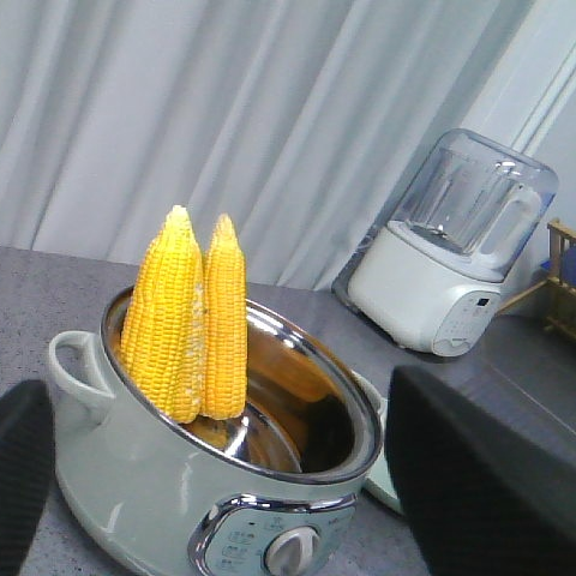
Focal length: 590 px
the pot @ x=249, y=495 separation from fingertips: 27.5 centimetres
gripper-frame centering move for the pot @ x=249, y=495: right by 2.3 centimetres, down by 19.8 centimetres
